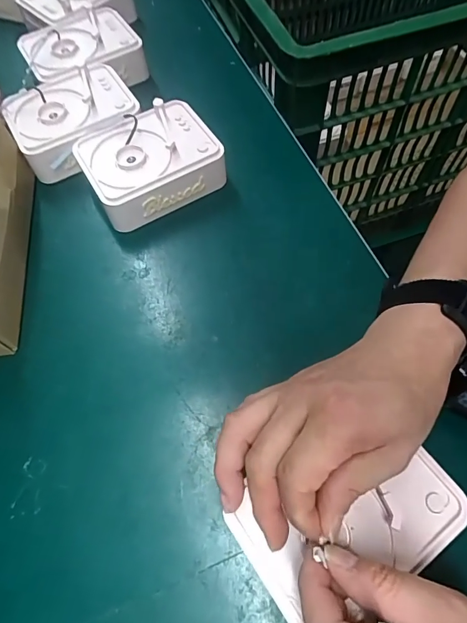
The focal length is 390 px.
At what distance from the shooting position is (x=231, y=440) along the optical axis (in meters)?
0.231

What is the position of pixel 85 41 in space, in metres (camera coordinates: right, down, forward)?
(-0.169, -0.307, 0.448)

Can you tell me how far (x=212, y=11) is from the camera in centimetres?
56.4

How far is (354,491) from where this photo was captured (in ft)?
0.695

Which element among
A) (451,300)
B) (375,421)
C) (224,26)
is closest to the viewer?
(375,421)

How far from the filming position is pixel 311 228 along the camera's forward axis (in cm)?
39.8

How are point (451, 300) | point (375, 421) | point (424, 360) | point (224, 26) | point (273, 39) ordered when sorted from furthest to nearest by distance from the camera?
point (224, 26) > point (273, 39) > point (451, 300) > point (424, 360) > point (375, 421)

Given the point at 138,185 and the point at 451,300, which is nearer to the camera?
the point at 451,300

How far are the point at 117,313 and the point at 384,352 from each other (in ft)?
0.739

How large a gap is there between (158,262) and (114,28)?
31.3cm

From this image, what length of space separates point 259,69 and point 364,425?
0.474 m

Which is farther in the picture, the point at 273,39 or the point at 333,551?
the point at 273,39

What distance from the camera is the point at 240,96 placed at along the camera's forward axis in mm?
478

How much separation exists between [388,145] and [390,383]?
17.22 inches

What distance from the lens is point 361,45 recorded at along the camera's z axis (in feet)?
1.245

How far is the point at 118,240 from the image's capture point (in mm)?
387

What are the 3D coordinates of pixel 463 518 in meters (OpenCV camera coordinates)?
(0.135, 0.121, 0.230)

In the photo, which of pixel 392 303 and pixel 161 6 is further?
pixel 161 6

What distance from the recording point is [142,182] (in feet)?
1.162

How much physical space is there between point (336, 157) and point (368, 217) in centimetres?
20.6

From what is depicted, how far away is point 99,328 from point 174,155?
0.175 meters

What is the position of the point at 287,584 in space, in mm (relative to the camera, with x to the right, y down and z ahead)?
(30, 153, 220)

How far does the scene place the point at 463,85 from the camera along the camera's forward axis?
484mm
